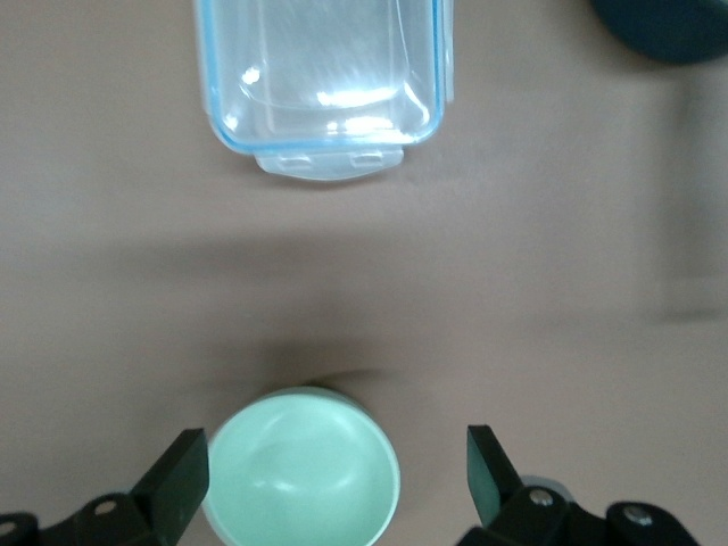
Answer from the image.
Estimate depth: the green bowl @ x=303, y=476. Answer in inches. 13.2 in from the camera.
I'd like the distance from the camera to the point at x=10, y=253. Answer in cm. Its depth is about 31.3 cm.
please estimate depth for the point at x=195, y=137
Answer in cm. About 30.3 cm.
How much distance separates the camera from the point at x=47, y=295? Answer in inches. About 12.5 in.
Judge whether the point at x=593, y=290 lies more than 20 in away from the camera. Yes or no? no
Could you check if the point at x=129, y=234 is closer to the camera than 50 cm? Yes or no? yes
